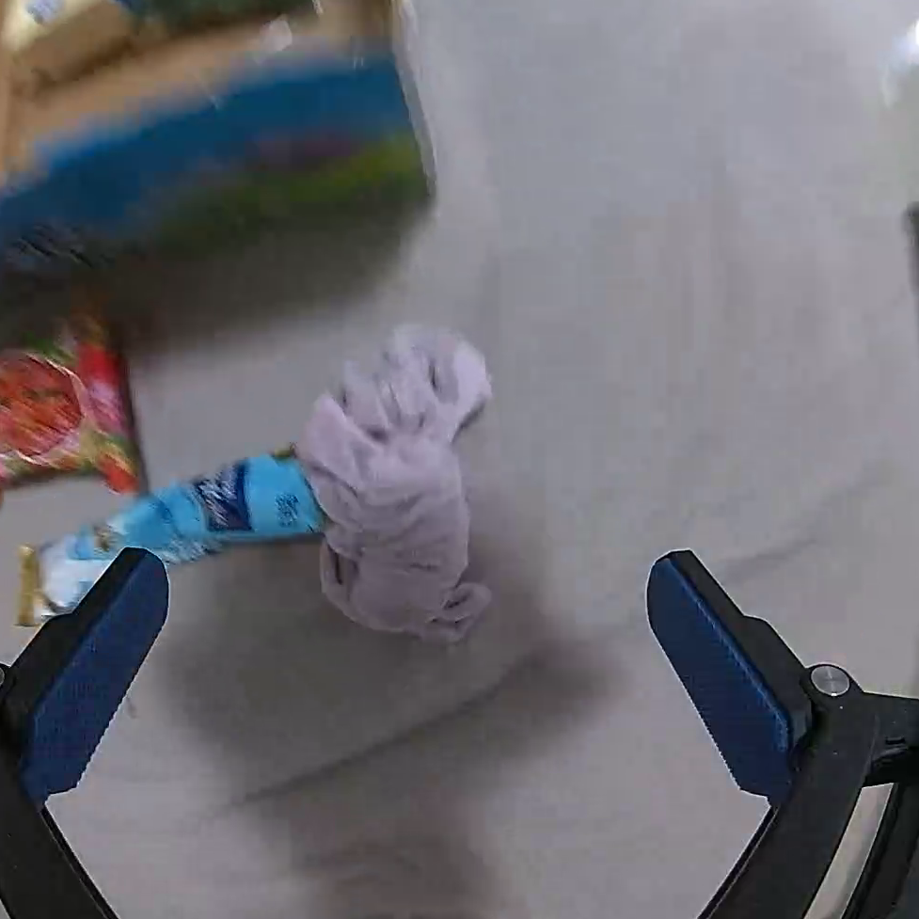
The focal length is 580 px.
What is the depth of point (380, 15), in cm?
18.3
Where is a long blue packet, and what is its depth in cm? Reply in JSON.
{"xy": [261, 499], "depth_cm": 17.9}
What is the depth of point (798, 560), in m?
0.172
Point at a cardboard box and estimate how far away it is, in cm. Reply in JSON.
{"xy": [297, 100], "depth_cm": 11.3}
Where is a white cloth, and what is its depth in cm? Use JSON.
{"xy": [375, 452], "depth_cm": 18.6}
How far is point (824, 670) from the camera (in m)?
0.062
